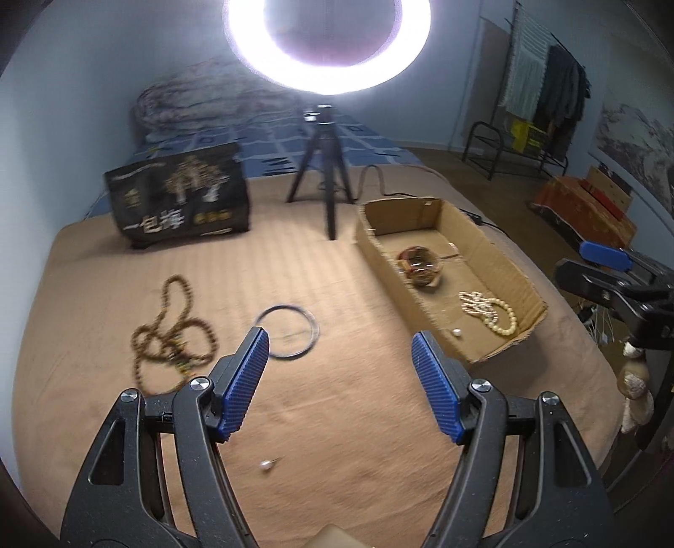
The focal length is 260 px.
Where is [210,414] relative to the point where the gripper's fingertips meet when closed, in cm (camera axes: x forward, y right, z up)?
(-6.7, -3.9, -1.1)

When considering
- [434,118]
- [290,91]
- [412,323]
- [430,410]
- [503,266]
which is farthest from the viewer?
[434,118]

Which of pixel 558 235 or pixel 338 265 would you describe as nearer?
pixel 338 265

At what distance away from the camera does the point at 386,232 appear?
0.41m

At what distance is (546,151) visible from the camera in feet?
5.74

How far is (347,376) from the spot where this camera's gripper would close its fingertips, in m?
0.14

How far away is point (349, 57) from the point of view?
0.26 m

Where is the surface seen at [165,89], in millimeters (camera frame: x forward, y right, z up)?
(654, -657, 673)

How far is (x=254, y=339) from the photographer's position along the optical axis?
0.10 m

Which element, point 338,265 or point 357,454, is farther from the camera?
point 338,265

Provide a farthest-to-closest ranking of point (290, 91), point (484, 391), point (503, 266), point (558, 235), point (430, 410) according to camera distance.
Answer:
point (558, 235) > point (290, 91) > point (503, 266) > point (430, 410) > point (484, 391)

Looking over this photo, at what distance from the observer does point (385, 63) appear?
266 mm

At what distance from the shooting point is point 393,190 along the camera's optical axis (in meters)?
0.54

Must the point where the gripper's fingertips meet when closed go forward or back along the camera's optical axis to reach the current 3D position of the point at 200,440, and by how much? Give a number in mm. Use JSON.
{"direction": "back", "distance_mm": 81}

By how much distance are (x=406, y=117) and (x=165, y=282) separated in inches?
75.90

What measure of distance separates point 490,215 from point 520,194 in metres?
0.65

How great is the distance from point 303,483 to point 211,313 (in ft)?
0.70

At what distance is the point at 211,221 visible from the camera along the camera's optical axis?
13.99 inches

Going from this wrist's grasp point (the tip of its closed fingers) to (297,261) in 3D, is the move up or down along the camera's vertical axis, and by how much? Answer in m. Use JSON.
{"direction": "up", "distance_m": 0.041}

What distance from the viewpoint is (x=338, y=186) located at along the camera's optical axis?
0.53m

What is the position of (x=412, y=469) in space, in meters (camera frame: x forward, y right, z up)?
(0.176, 0.069, -0.186)

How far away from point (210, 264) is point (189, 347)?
13.1 cm

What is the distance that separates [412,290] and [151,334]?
0.982 feet

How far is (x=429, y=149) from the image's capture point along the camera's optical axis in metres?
1.90

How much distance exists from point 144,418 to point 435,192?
0.63 meters

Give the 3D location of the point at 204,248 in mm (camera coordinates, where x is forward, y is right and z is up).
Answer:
(358, -202, 27)

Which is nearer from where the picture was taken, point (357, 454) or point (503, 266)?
point (357, 454)
